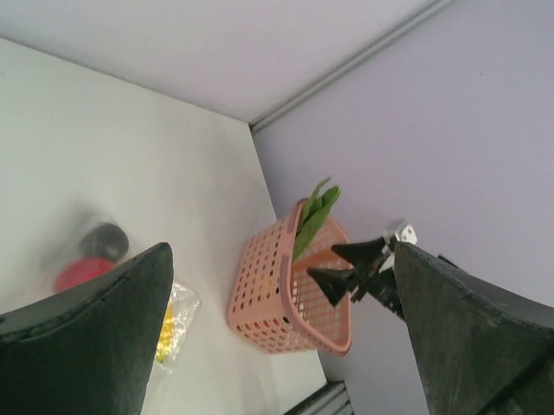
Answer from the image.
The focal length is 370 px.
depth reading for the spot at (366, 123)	899 mm.
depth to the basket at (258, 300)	652 mm.
